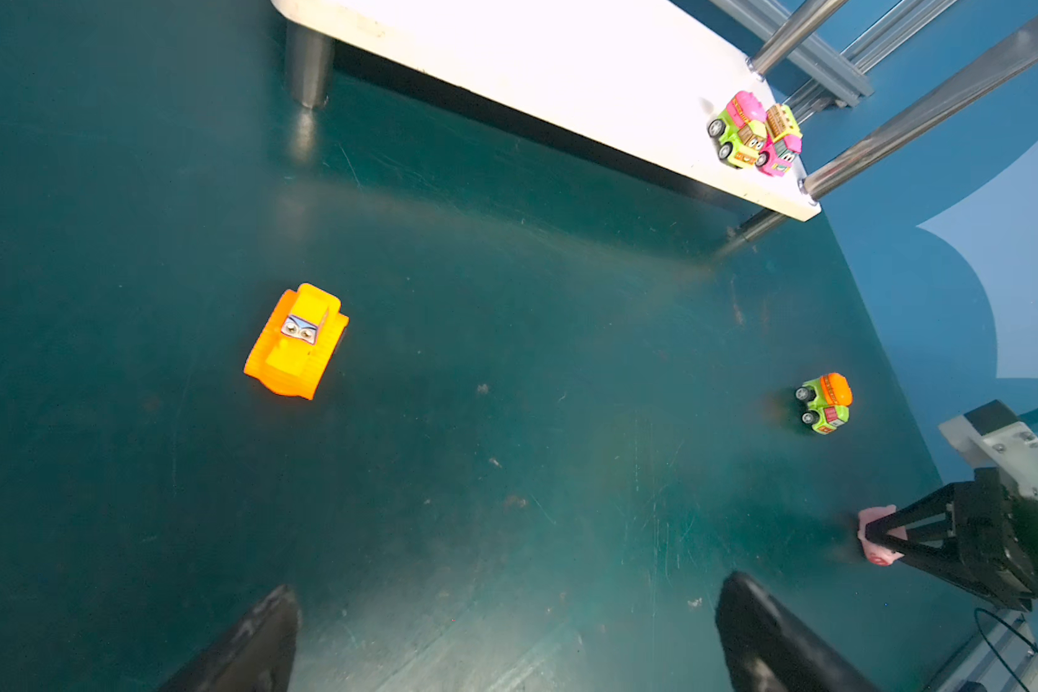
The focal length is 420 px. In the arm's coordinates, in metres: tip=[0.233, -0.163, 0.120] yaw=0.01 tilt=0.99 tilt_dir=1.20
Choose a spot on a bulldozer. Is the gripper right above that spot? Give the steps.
Bulldozer: at (296, 340)
Going straight down, the gripper lands at: (375, 583)
Offset right in the picture: about -0.049 m
Offset up in the picture: about 0.085 m
Picture right, in the arm's axes = (cos(yaw), sin(yaw)) = (cos(0.01), sin(0.01)) = (1.000, 0.010)
Picture up, in the arm's axes = (-sin(yaw), cos(yaw)) = (-0.010, 1.000)
Move = offset right * picture right + offset up * picture up = -0.049 * (1.000, 0.010) + 0.085 * (-0.010, 1.000) = (-0.050, 0.085) m
Target = tip + move = (0.233, -0.163) + (-0.050, 0.085) = (0.183, -0.078) m
Distance to move = sqrt((-0.050)^2 + 0.085^2) = 0.099 m
Lined up (within 0.02 m)? 0.099 >= 0.02, so no
